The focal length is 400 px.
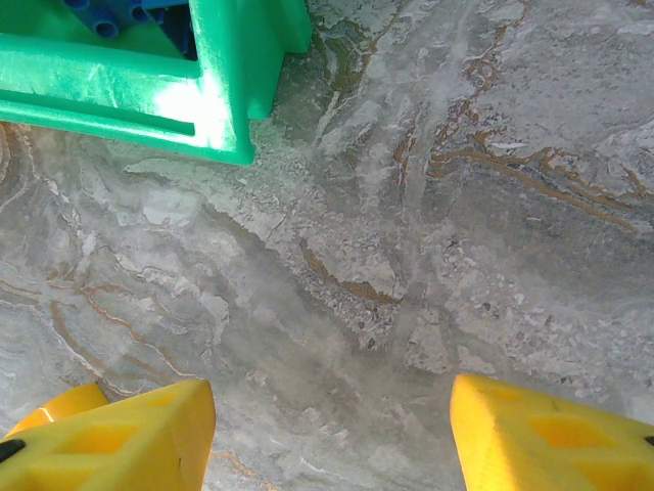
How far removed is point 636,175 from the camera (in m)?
0.124

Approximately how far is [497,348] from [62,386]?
15.8 cm

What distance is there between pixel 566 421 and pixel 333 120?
116 millimetres

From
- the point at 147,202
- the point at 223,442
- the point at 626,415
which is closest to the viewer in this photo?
the point at 626,415

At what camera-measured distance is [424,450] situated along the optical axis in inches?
4.87

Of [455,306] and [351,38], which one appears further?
[351,38]

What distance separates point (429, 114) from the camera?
14.0cm

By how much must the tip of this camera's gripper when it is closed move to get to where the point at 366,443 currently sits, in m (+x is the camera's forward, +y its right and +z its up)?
(0.034, 0.011, -0.028)

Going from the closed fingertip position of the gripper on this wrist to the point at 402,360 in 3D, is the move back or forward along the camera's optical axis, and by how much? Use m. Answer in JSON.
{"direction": "forward", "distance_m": 0.036}

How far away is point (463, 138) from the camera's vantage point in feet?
0.448

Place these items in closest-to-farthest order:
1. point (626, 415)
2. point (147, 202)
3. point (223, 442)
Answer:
1. point (626, 415)
2. point (223, 442)
3. point (147, 202)

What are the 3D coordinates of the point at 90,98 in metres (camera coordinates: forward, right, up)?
(0.126, -0.076, 0.047)

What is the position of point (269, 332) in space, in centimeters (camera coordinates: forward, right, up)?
(13.9, -2.1, -3.0)

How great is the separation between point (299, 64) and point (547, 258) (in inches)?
4.42

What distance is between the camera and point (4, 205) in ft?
0.556

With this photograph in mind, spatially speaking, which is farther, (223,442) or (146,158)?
(146,158)

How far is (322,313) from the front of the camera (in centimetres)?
13.7

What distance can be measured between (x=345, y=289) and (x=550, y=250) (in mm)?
67

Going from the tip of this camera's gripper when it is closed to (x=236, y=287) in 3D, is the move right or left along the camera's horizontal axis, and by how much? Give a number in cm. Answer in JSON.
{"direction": "left", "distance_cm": 3.4}

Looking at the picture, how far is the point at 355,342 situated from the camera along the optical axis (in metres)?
0.133

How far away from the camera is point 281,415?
134mm

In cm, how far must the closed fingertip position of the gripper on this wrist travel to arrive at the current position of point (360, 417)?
4.2

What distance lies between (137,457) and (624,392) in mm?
129

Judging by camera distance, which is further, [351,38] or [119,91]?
[351,38]

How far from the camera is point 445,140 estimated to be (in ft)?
0.452

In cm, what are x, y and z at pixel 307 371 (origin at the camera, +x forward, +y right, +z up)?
(13.4, -0.7, -4.2)

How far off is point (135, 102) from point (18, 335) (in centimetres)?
10.9
